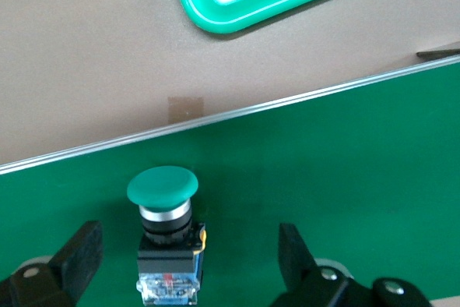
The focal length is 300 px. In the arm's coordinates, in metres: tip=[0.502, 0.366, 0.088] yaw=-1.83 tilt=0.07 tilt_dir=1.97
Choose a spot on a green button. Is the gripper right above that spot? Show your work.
Green button: pixel (161, 188)
Where the gripper would land: (194, 226)
Error right in the picture: about -0.017 m
Error up in the picture: about 0.022 m
Picture right, in the arm's axes = (cos(yaw), sin(yaw)) = (cos(-1.83), sin(-1.83)) = (-0.256, -0.967)
Picture up, in the arm's axes = (-sin(yaw), cos(yaw)) = (0.967, -0.256)
Move = error right * picture right + error up * picture up = -0.017 * (-0.256, -0.967) + 0.022 * (0.967, -0.256) = (0.026, 0.011) m
New position = tip + move = (0.502, 0.366) + (0.026, 0.011) = (0.528, 0.377) m
Length of the move = sqrt(0.026^2 + 0.011^2) = 0.028 m
Lined up (within 0.02 m)? 0.028 >= 0.02, so no
